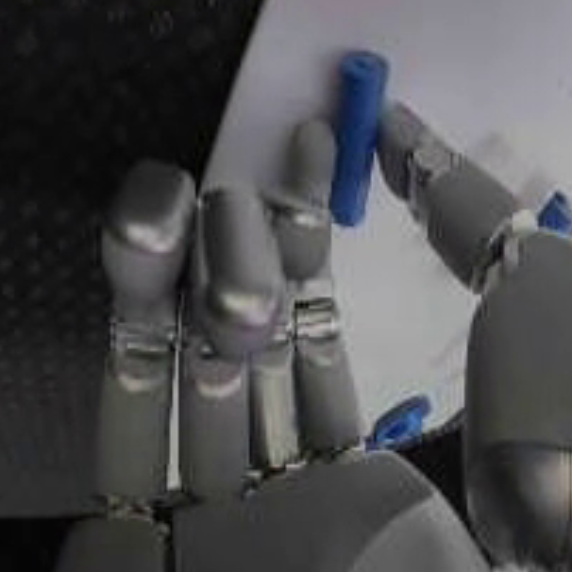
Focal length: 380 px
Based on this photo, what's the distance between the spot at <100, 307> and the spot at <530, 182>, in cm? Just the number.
21.2
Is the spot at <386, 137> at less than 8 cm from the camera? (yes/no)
no
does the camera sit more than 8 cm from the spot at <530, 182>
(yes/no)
yes
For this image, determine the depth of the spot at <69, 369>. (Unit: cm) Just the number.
17.8
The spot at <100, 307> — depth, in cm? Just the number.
15.6
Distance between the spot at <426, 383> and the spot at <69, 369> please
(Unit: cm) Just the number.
27.8
